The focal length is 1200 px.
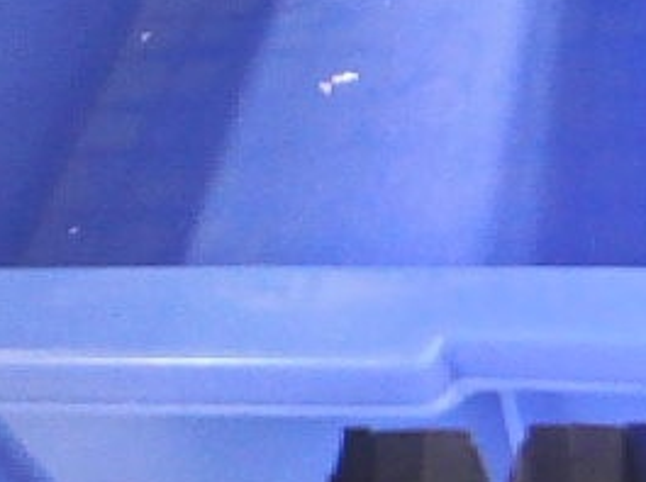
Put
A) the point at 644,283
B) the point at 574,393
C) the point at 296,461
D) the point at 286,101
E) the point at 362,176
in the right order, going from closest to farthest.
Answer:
1. the point at 644,283
2. the point at 574,393
3. the point at 296,461
4. the point at 362,176
5. the point at 286,101

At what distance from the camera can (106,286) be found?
0.24 m

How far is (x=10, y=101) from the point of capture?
48.9 centimetres

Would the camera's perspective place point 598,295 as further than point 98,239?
No

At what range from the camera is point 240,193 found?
494 mm

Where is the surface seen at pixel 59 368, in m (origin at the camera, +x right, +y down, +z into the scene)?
(-0.047, 0.023, 0.233)

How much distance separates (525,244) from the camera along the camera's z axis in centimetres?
44.1

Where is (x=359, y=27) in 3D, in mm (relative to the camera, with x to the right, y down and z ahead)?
(16, -97, 549)

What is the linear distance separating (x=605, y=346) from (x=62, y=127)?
35.9 cm

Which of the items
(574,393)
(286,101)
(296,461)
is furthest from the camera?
(286,101)

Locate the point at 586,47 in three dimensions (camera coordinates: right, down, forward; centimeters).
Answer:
(11.2, -8.3, 50.6)

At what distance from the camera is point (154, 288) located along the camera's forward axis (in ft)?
0.77

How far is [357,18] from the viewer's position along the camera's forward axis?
1.815 feet

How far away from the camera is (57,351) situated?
0.23 m

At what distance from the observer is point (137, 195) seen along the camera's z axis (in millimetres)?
505

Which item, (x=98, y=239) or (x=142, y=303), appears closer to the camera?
(x=142, y=303)

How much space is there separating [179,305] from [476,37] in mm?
325

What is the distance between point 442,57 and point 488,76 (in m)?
0.03

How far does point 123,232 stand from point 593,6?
0.22m

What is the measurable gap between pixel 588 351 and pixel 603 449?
0.10 m

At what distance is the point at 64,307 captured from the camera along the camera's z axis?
0.779 feet

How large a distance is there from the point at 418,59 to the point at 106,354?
32.2cm

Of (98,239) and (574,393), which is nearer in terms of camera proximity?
(574,393)
